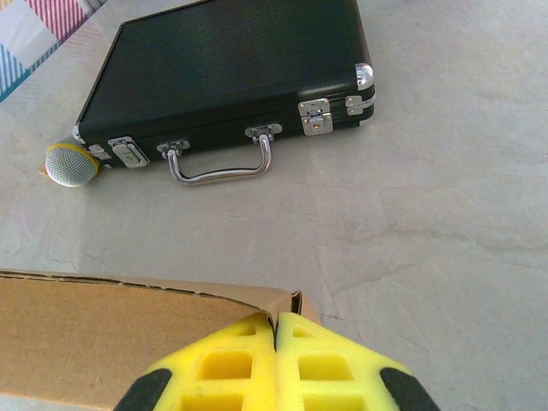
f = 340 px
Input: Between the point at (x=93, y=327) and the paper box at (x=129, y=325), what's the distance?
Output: My estimate is 1.5 centimeters.
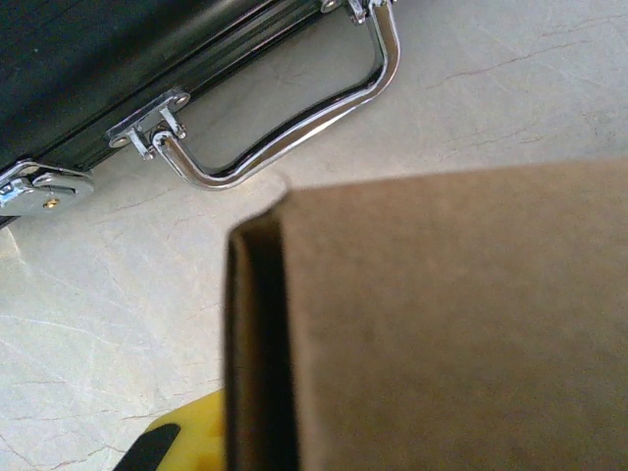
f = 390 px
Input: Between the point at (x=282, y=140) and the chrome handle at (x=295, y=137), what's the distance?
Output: My estimate is 0.6 centimeters.
